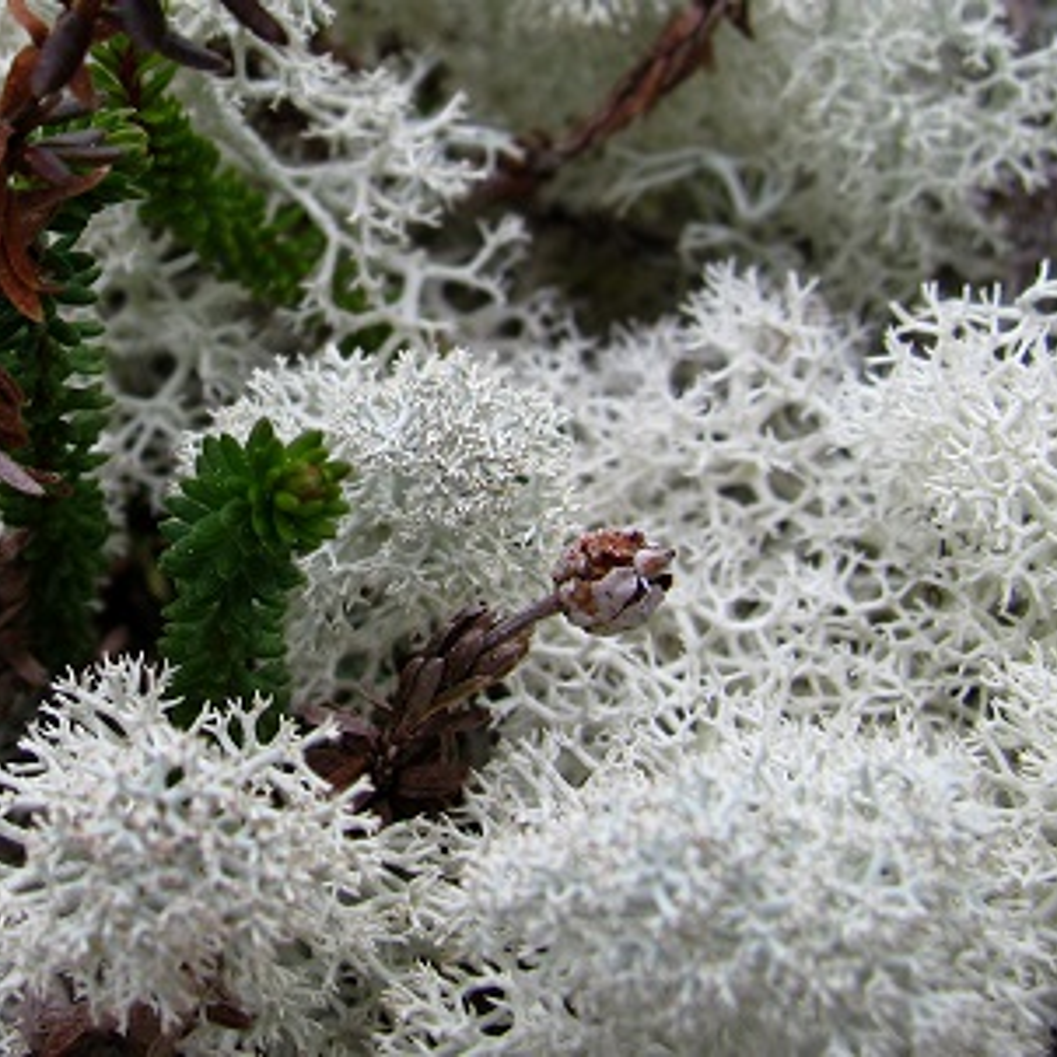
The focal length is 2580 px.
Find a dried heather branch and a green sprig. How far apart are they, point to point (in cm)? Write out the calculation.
Dried heather branch: at (474, 666), depth ≈ 13.6 cm
Green sprig: at (243, 561), depth ≈ 13.2 cm
Gap in the image plane ≈ 1.3 cm
Depth gap = 13.6 - 13.2 = 0.4 cm
Straight-line distance = sqrt(gap in the image plane^2 + depth gap^2) = sqrt(1.3^2 + 0.4^2) = 1.4 cm
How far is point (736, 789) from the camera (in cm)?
12.5
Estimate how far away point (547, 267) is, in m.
0.176
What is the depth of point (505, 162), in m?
0.170
